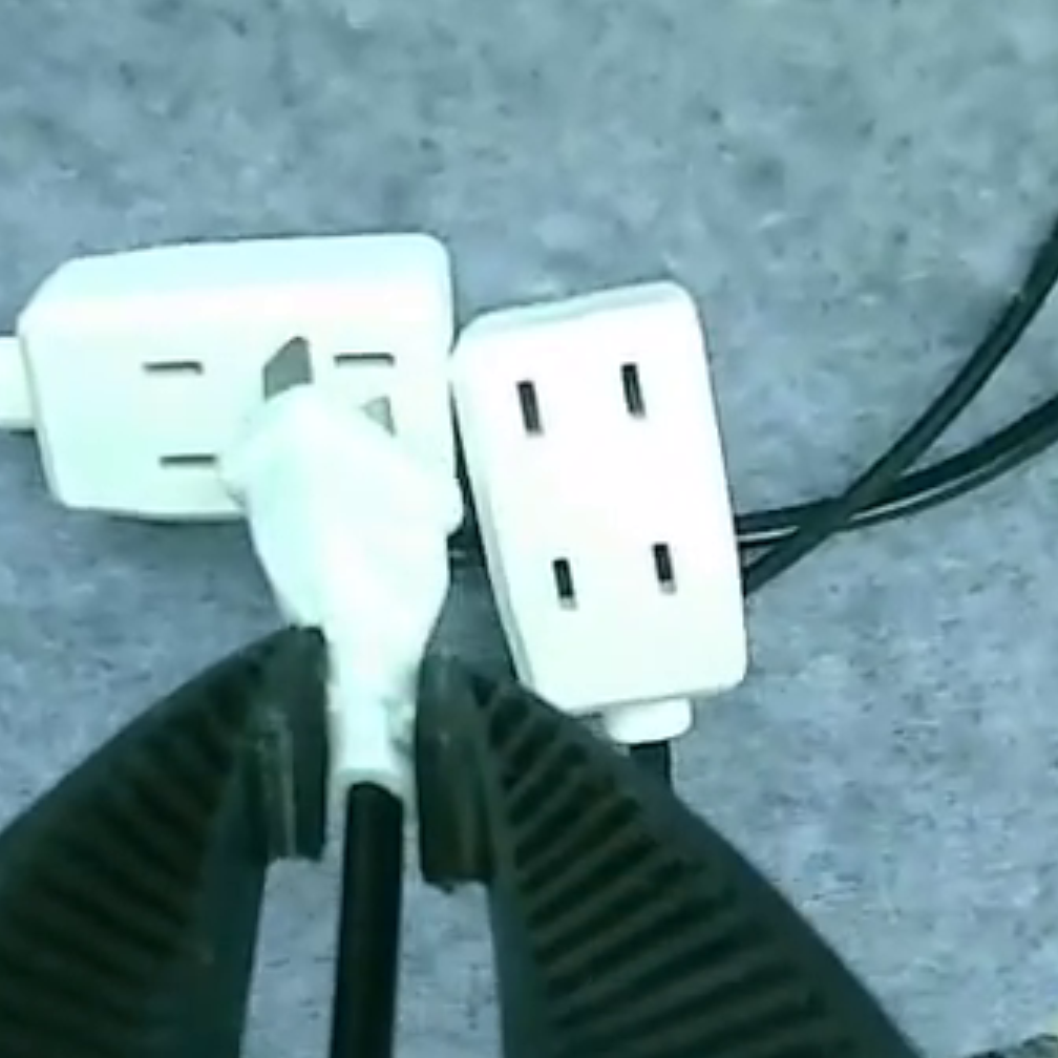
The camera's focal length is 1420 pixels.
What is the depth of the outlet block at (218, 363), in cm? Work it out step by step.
Actual span ≈ 3.3 cm
Opposite edges: (210, 245), (229, 518)
Span in pixels = √((229 - 210)² + (518 - 245)²) = 274 px
Distance from the camera = focal length × actual span / span in pixels = 1420 × 3.3 / 274 = 17.1 cm
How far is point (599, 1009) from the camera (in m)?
0.09
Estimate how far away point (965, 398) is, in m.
0.19
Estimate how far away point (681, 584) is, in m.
0.17
